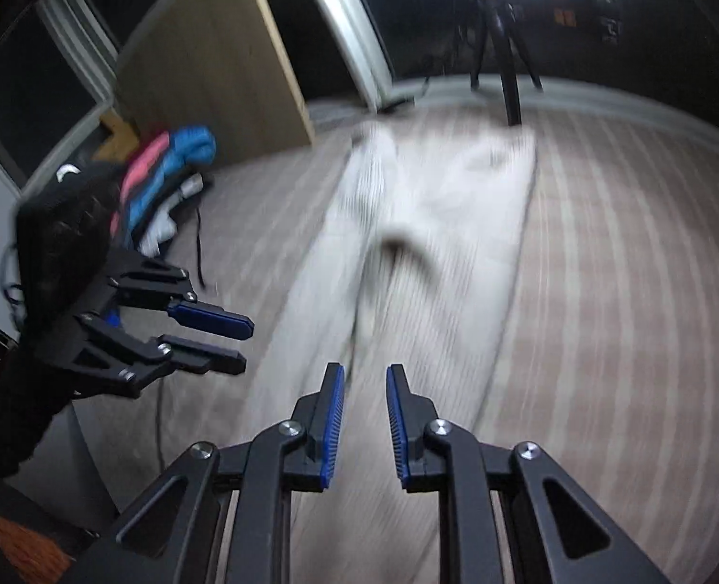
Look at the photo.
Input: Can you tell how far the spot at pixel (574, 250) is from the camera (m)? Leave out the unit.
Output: 0.157
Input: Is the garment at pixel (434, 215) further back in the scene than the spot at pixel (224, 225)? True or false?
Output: False.
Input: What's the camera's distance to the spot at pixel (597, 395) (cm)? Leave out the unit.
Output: 11.2
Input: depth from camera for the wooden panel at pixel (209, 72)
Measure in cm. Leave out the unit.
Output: 34.6
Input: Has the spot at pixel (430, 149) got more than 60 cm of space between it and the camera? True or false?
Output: False.
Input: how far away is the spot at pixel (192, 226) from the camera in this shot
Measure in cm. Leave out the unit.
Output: 35.9
